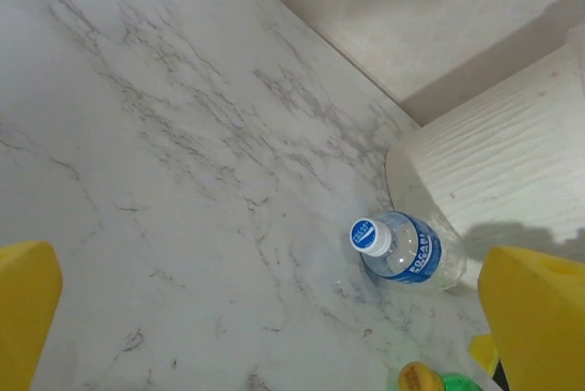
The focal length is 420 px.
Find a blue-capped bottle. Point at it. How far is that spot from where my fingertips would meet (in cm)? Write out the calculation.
Where the fingertips would meet: pixel (269, 266), depth ≈ 9.5 cm
Blue-capped bottle: pixel (405, 250), depth ≈ 37.1 cm
Forward = object depth - fingertip depth = 37.1 - 9.5 = 27.6 cm
Right of the fingertips ≈ 12.5 cm
Down from the fingertips ≈ 7.2 cm
Total distance = sqrt(forward^2 + right^2 + down^2) = sqrt(27.6^2 + 12.5^2 + 7.2^2) = 31.1 cm
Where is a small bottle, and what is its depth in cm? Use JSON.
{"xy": [417, 378], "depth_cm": 34.2}
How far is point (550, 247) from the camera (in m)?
0.44
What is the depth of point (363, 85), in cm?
63.6
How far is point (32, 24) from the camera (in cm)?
25.3
